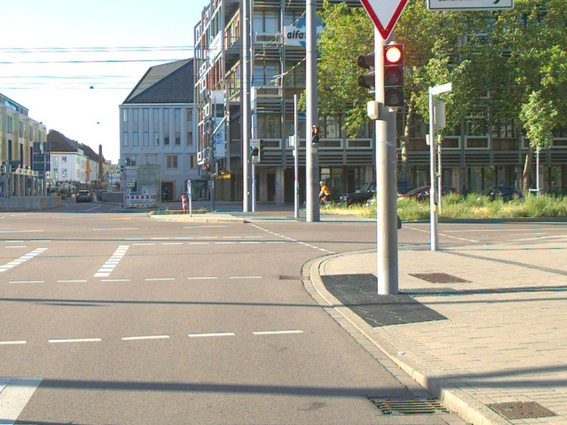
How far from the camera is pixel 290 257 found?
56.1ft

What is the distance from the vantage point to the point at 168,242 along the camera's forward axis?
20.7 m

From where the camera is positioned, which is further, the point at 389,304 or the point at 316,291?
the point at 316,291

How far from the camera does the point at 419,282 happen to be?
1279 centimetres

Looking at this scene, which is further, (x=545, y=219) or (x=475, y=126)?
(x=475, y=126)

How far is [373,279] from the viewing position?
1328 centimetres

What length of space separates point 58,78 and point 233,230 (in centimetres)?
1208

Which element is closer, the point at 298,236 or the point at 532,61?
the point at 298,236

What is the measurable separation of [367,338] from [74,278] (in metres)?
6.16

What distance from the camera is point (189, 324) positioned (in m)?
9.01

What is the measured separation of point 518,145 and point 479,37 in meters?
9.32

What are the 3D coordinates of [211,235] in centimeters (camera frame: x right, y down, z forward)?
(-204, 63, 2338)

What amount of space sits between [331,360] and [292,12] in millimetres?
62255

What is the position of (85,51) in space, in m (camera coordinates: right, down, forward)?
(-8.15, -6.32, 33.20)

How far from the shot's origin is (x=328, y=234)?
23878 millimetres

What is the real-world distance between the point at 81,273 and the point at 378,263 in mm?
5488

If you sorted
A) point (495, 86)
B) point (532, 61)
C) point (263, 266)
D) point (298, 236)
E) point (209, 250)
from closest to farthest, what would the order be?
point (263, 266)
point (209, 250)
point (298, 236)
point (532, 61)
point (495, 86)

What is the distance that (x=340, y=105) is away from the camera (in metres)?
59.5

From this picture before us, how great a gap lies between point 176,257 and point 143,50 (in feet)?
61.7

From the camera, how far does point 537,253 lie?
17.4 m

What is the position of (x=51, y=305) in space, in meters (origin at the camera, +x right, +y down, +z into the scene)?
(-2.88, 1.11, 10.09)

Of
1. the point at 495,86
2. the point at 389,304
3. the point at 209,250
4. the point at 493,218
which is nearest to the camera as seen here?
the point at 389,304

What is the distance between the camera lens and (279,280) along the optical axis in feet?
42.9
